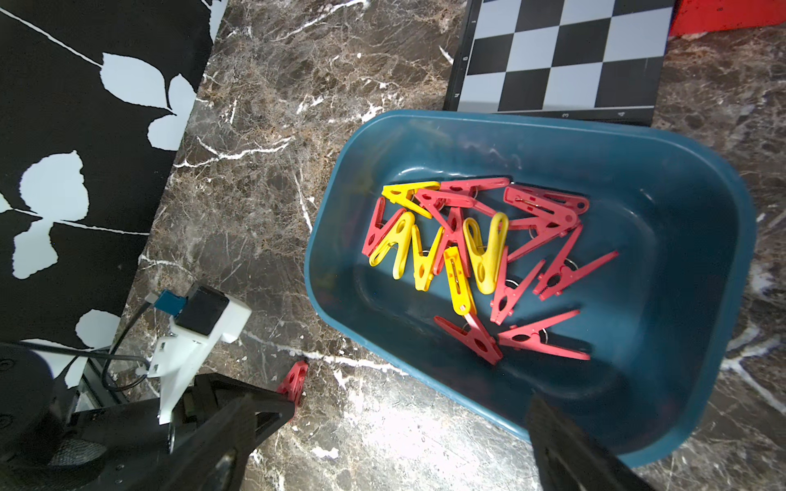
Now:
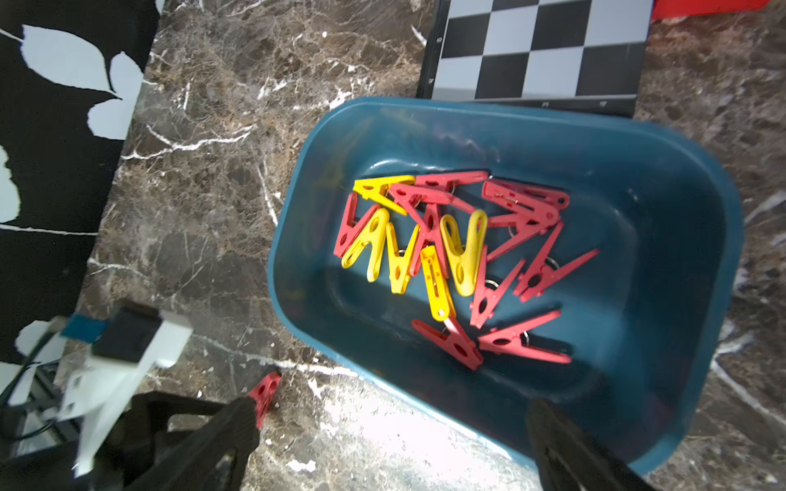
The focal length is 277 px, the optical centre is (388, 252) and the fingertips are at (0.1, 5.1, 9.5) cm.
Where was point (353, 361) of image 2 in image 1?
[380, 347]
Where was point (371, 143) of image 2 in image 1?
[400, 152]
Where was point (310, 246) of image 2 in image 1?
[341, 245]
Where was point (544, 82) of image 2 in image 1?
[564, 95]
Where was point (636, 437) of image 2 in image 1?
[645, 434]
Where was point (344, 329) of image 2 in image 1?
[371, 321]
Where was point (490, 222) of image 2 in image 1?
[510, 224]
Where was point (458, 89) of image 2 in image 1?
[482, 102]
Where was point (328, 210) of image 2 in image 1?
[358, 212]
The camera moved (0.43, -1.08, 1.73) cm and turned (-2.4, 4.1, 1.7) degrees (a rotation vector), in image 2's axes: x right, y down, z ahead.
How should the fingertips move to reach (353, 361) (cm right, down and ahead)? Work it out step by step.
Match in image 1: (380, 347)
Lens distortion: small
With the camera's turn undone = (380, 347) rotated by (2.4, -4.1, -1.7) degrees = (363, 335)
Parallax in y = 335 - 361 = -26 px
Pixels from centre = 335 - 252 = 83 px
Depth = (focal length * move down - pixels from centre * move ahead) / parallax = (277 * (-1.08) - 83 * 1.73) / (-26) = (-299.16 - 143.59) / (-26) = -442.75 / (-26) = 17.0 cm
Right of the camera ≈ -2.1 cm
Down from the camera ≈ 6.3 cm
Offset = (right, down, depth) - fingertips = (-2.1, 6.3, 17.0) - (0.1, 5.1, 9.5) = (-2.2, 1.2, 7.5) cm
Would the fingertips close on that exact spot? no
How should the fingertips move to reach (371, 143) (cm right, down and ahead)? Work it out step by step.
Match in image 1: (400, 152)
Lens distortion: small
With the camera's turn undone = (400, 152) rotated by (2.4, -4.1, -1.7) degrees = (377, 139)
Parallax in x = 377 - 371 = 6 px, too small to triangulate
Estimated depth ≈ 23.5 cm
Right of the camera ≈ -1.4 cm
Down from the camera ≈ -8.6 cm
Offset = (right, down, depth) - fingertips = (-1.4, -8.6, 23.5) - (0.1, 5.1, 9.5) = (-1.5, -13.7, 14.0) cm
Would the fingertips close on that exact spot? no
